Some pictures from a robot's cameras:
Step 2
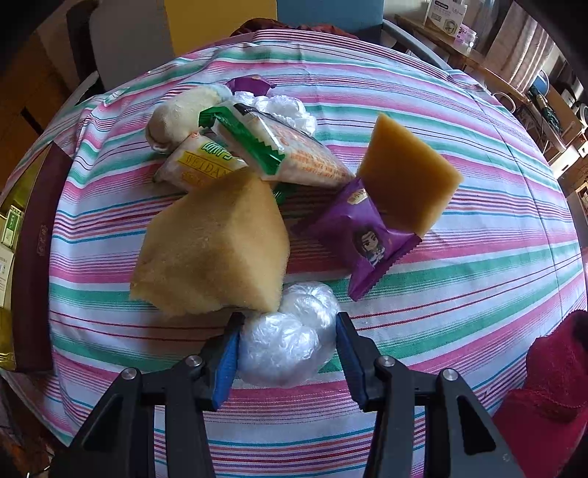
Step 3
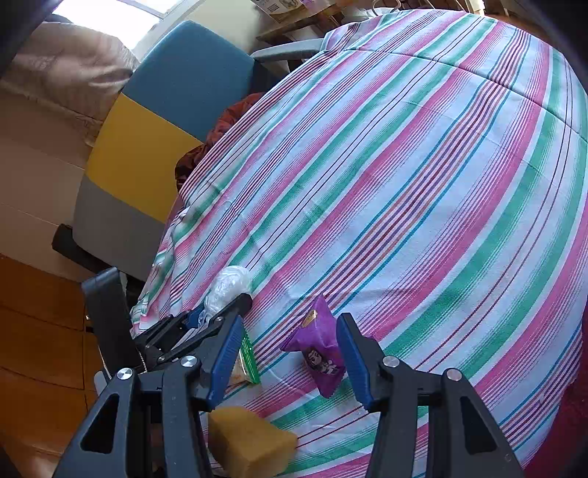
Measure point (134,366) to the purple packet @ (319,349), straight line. 125 millimetres
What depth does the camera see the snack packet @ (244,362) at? 193 millimetres
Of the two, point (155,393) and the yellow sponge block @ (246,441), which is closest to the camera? point (155,393)
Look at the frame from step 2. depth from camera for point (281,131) 92 millimetres
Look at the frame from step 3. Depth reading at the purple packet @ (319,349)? 133 millimetres
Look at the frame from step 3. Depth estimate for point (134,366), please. 111 millimetres
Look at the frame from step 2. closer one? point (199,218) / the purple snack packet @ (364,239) point (199,218)
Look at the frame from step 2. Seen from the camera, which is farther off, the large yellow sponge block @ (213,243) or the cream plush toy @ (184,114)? the cream plush toy
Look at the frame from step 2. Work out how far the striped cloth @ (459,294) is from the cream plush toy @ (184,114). 257 millimetres
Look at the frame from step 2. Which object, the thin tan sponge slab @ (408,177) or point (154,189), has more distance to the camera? point (154,189)
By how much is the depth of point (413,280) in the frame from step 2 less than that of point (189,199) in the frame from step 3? 225 millimetres
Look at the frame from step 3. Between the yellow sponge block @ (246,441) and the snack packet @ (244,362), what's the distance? 78 millimetres
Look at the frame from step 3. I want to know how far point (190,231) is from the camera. 348 millimetres
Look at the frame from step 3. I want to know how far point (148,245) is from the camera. 901 millimetres
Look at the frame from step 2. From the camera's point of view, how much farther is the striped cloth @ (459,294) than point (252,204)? 51 millimetres
